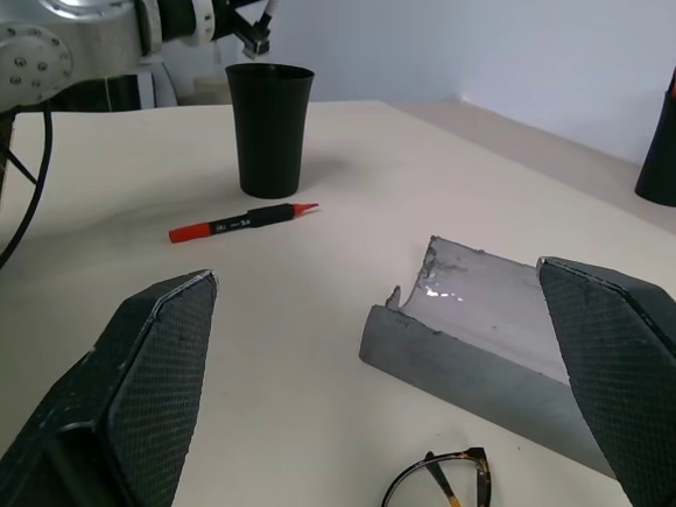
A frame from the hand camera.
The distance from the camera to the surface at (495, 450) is 234 mm.
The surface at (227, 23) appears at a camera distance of 340 mm.
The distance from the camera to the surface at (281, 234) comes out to 401 mm.
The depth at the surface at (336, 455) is 223 mm.
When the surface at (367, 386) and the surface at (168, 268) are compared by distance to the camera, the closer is the surface at (367, 386).
